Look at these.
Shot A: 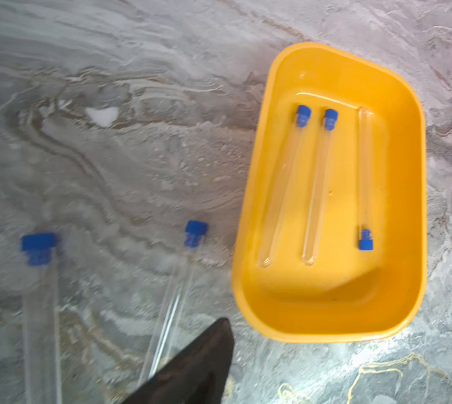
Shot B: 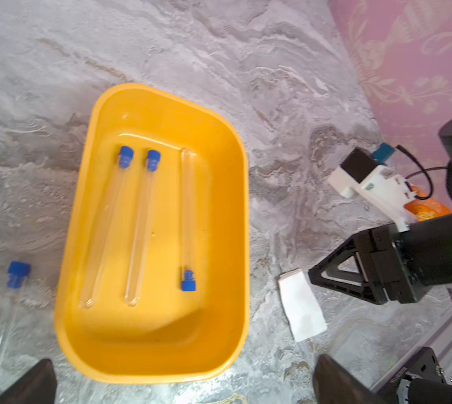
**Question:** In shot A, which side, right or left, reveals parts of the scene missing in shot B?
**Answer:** left

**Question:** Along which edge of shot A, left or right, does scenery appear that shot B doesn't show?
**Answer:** left

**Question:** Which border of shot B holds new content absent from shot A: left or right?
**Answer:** right

